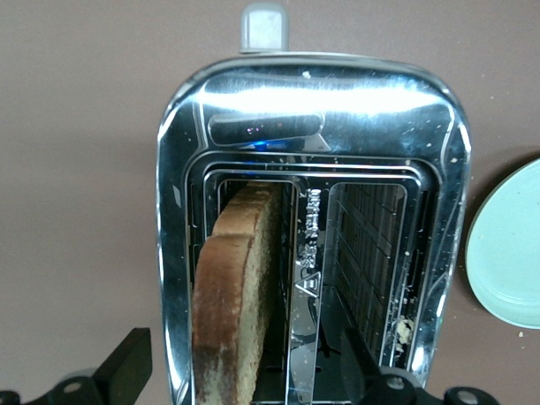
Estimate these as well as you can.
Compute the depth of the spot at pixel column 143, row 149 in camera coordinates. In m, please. 0.331 m
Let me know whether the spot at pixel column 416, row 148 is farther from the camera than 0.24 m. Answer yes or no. No
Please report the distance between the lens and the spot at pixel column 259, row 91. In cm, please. 14.6 cm
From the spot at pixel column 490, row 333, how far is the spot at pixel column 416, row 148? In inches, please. 14.3 in
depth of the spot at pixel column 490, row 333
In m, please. 0.403 m
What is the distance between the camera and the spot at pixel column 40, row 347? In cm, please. 39.0 cm
